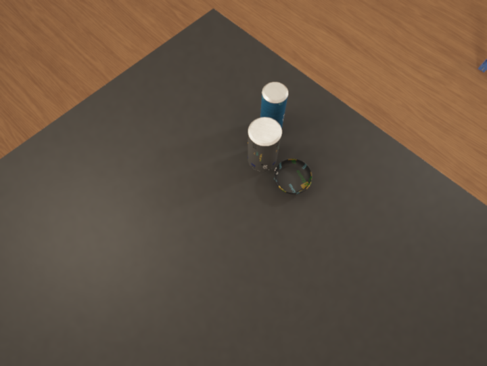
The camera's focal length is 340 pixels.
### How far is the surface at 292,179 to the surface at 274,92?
Approx. 193 millimeters.

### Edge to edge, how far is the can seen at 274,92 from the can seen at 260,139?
Approx. 28 millimeters.

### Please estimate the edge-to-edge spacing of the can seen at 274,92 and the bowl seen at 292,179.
Approx. 76 millimeters.

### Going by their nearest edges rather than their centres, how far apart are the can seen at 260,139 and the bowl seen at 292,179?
Approx. 9 millimeters.

